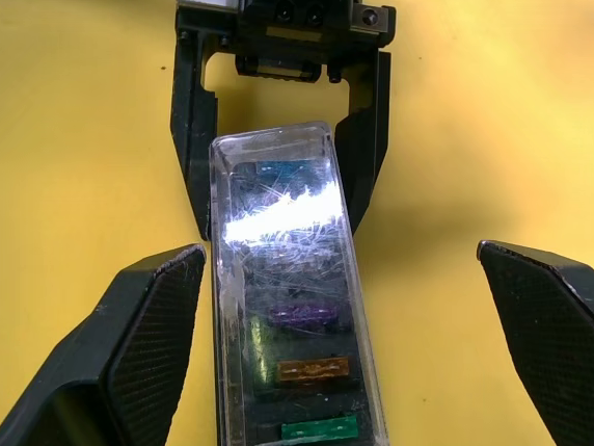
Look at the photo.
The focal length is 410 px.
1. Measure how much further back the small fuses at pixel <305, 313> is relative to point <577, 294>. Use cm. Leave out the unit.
4.6
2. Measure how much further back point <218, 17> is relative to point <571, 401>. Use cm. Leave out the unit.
6.1
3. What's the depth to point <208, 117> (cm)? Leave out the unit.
13.5
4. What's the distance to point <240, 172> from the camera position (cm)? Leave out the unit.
13.0
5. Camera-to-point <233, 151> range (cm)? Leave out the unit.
13.3
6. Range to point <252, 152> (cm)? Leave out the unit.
13.3
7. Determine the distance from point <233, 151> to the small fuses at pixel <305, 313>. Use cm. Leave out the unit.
5.7
